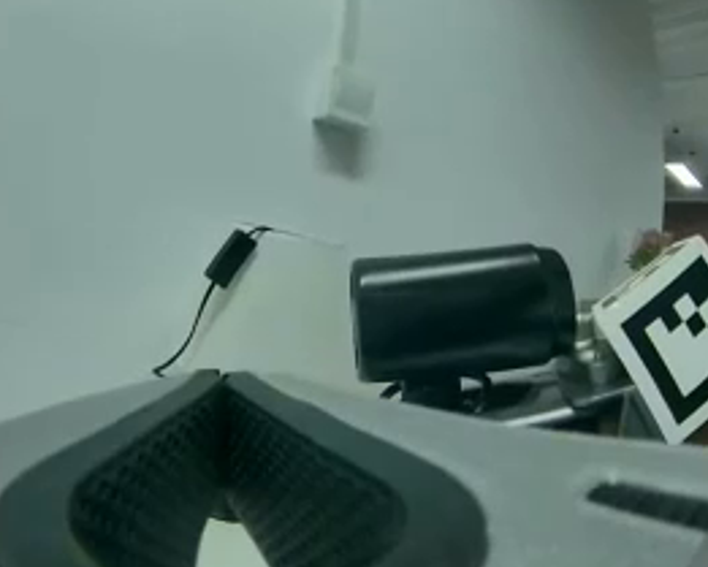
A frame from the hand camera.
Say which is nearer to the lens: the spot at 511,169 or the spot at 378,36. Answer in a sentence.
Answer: That would be the spot at 378,36.
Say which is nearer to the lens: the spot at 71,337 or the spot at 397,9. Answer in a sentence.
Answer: That would be the spot at 71,337.
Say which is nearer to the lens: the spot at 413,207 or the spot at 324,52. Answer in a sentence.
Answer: That would be the spot at 324,52.
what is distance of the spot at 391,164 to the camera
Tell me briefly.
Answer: Somewhere near 74 cm.
